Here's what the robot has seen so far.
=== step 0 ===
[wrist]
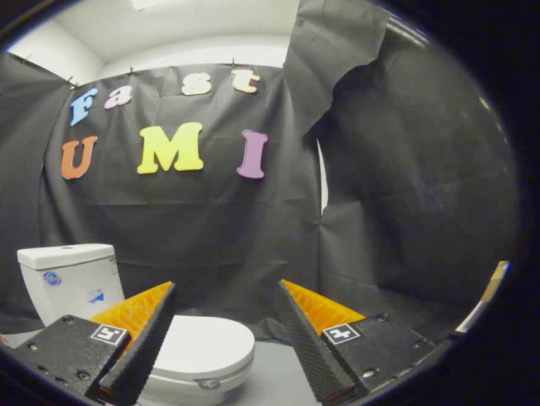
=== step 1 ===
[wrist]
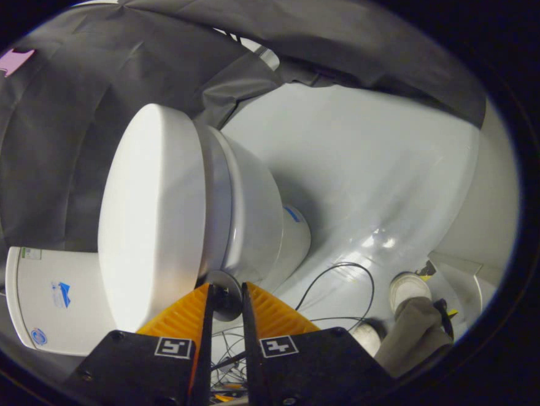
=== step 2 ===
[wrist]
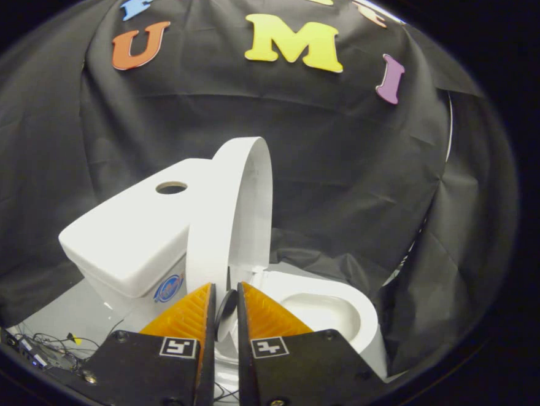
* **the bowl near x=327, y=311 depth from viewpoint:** 542 mm.
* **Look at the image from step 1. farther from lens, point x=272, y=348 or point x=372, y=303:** Point x=372, y=303.
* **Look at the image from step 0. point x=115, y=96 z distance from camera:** 853 mm.
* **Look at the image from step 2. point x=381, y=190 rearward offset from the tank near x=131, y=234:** 735 mm.
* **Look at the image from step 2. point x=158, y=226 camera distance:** 180 mm.
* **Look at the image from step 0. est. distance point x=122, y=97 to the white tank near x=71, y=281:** 1333 mm.
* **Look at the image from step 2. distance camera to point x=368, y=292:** 1028 mm.
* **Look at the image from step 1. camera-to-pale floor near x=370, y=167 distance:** 490 mm.
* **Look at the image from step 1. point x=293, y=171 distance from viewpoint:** 623 mm.
